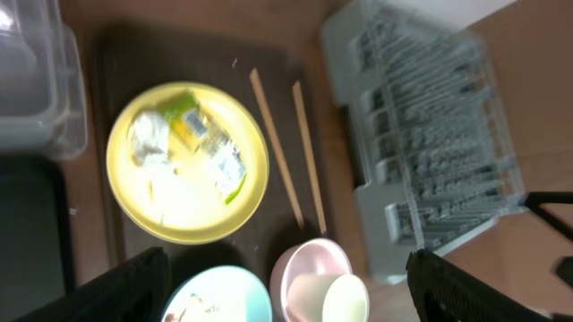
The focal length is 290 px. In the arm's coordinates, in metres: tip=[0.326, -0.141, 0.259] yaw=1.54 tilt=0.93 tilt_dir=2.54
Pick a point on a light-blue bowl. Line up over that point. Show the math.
Light-blue bowl: pixel (226, 293)
Spot straight below the gripper: (136, 250)
Offset right in the picture: about 0.100 m
Offset up in the picture: about -0.047 m
Picture right, in the arm's axes = (cos(yaw), sin(yaw)) = (cos(1.54), sin(1.54)) = (0.031, 1.000)
Picture up, in the arm's axes = (-sin(yaw), cos(yaw)) = (-1.000, 0.031)
Move = offset right * picture right + offset up * picture up = 0.100 * (0.031, 1.000) + (-0.047) * (-1.000, 0.031) = (0.050, 0.099) m
New position = tip + move = (0.326, -0.141) + (0.050, 0.099) = (0.376, -0.042) m
Distance to move = sqrt(0.050^2 + 0.099^2) = 0.111 m
Lined up to begin with (within 0.02 m)? 0.111 >= 0.02, so no
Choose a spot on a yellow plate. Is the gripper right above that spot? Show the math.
Yellow plate: pixel (201, 219)
Spot straight below the gripper: (136, 250)
Offset right in the picture: about 0.065 m
Offset up in the picture: about 0.036 m
Picture right, in the arm's axes = (cos(yaw), sin(yaw)) = (cos(1.54), sin(1.54)) = (0.031, 1.000)
Picture up, in the arm's axes = (-sin(yaw), cos(yaw)) = (-1.000, 0.031)
Move = offset right * picture right + offset up * picture up = 0.065 * (0.031, 1.000) + 0.036 * (-1.000, 0.031) = (-0.034, 0.066) m
New position = tip + move = (0.326, -0.141) + (-0.034, 0.066) = (0.292, -0.075) m
Distance to move = sqrt((-0.034)^2 + 0.066^2) = 0.074 m
Lined up (within 0.02 m)? 0.074 >= 0.02, so no
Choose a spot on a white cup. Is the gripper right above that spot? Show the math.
White cup: pixel (327, 298)
Spot straight below the gripper: (136, 250)
Offset right in the picture: about 0.188 m
Offset up in the picture: about -0.049 m
Picture right, in the arm's axes = (cos(yaw), sin(yaw)) = (cos(1.54), sin(1.54)) = (0.031, 1.000)
Picture up, in the arm's axes = (-sin(yaw), cos(yaw)) = (-1.000, 0.031)
Move = offset right * picture right + offset up * picture up = 0.188 * (0.031, 1.000) + (-0.049) * (-1.000, 0.031) = (0.055, 0.186) m
New position = tip + move = (0.326, -0.141) + (0.055, 0.186) = (0.381, 0.045) m
Distance to move = sqrt(0.055^2 + 0.186^2) = 0.194 m
Lined up (within 0.02 m)? 0.194 >= 0.02, so no
